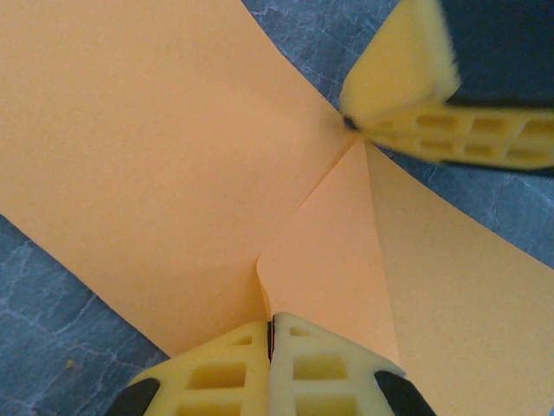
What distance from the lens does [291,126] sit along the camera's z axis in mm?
114

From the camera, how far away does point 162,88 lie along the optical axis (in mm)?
101

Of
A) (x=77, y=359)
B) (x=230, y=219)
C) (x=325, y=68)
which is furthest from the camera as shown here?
(x=325, y=68)

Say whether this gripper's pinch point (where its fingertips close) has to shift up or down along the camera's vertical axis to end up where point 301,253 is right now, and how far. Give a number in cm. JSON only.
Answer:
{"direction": "up", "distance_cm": 2.1}

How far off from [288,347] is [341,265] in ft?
0.137

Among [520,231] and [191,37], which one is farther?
[520,231]

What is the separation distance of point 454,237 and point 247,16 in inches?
4.37

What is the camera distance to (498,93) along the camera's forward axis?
71 mm

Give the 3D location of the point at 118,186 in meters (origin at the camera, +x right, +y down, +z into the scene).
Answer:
(-0.041, -0.006, 0.091)

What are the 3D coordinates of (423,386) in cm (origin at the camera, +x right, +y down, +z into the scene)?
(4.9, 5.8, 11.0)

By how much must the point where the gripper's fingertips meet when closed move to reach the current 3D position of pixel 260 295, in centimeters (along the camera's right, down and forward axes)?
(-0.5, -1.0, 0.4)

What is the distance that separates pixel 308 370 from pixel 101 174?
0.071 metres

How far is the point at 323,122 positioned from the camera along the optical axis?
11.9 centimetres

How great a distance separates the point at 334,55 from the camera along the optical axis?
0.129m

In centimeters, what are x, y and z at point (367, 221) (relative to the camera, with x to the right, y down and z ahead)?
(3.2, 0.4, 11.6)

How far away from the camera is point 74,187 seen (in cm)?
8.7

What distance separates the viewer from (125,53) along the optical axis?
0.327 feet

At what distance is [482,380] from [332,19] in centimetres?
14.5

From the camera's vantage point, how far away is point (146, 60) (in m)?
0.102

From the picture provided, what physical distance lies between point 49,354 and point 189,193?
0.165 ft

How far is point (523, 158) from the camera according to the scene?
0.313 feet

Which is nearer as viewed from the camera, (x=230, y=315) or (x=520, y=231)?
(x=230, y=315)

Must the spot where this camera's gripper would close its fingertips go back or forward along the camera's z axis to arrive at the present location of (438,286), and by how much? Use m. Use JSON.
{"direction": "forward", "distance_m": 0.028}

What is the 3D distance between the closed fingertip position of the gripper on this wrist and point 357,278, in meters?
0.033

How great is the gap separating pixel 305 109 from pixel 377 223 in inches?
1.83

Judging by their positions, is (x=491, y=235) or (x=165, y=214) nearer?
(x=165, y=214)

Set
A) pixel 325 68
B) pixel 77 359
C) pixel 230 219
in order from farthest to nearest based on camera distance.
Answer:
pixel 325 68 → pixel 230 219 → pixel 77 359
